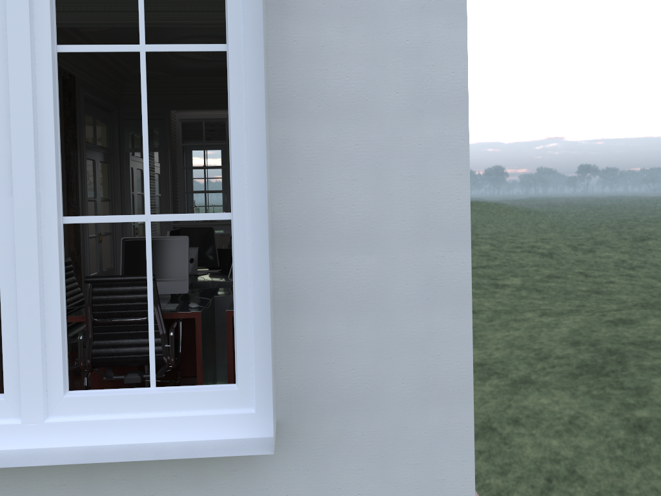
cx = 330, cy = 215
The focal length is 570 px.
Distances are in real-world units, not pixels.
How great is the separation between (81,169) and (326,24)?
476 cm

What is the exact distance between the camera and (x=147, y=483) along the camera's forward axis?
197 cm

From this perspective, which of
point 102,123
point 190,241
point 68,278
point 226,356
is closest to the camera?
point 226,356

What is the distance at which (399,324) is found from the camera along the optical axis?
6.60 feet

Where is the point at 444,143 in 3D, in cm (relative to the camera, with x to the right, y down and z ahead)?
(40, -26, 201)

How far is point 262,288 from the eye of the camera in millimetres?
1843

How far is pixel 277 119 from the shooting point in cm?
197

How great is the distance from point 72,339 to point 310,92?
3.44 meters

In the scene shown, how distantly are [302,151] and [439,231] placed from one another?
1.83 feet

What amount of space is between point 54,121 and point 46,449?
1.03 m

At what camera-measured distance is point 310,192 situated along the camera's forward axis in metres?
1.98

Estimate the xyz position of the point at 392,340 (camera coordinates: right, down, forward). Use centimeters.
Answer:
(22, 44, 201)

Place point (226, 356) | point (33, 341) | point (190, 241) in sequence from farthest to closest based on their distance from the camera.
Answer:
point (190, 241), point (226, 356), point (33, 341)

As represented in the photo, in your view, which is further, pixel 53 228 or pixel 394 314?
pixel 394 314

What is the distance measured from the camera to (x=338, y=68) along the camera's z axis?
1.98m

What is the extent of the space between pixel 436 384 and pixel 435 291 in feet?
1.09

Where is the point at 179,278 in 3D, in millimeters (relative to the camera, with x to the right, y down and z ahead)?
(-1088, 452, 4124)

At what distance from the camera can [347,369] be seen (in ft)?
6.57

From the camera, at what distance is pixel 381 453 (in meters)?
2.02

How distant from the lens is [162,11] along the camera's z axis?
13.6 ft

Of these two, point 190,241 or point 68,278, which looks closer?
point 68,278

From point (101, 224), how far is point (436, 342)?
5635 millimetres
